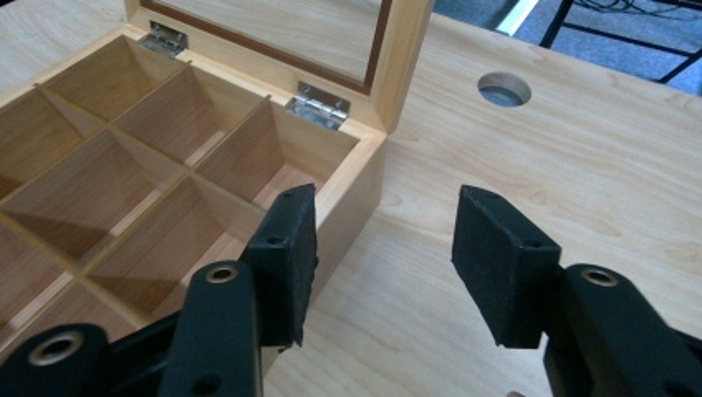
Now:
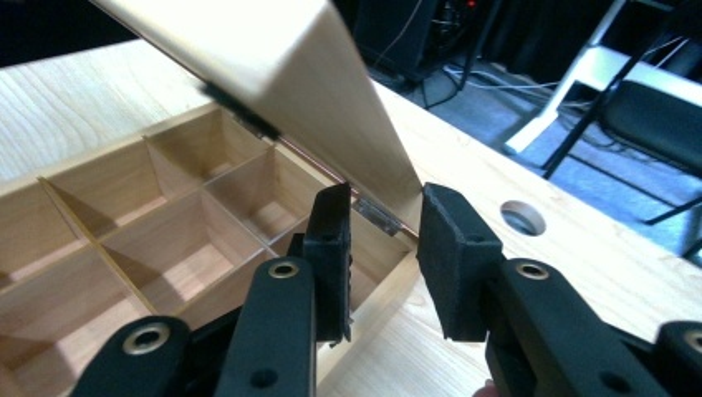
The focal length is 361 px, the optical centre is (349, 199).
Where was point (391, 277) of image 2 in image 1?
[342, 174]
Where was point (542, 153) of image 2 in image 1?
[538, 31]
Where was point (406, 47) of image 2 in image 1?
out of view
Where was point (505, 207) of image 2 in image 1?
[484, 83]
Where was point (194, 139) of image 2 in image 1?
[105, 79]
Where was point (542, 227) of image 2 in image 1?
[527, 95]
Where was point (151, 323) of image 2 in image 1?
on the gripper
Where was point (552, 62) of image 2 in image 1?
out of view
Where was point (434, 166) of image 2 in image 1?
hidden
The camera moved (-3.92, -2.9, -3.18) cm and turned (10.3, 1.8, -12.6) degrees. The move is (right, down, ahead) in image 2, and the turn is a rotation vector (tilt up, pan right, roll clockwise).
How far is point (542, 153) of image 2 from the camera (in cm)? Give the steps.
Match in image 1: (538, 31)
Lens distortion: small
Without the rotation = (538, 31) rotated by (-10.3, -1.8, 12.6) degrees = (537, 146)
Shift in y = 146 - 153 = -7 px, too small to triangulate
Estimated depth ~ 154.1 cm
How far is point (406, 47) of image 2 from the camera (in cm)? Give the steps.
Match in image 1: out of view, so can't triangulate
Estimated depth ~ 157.9 cm
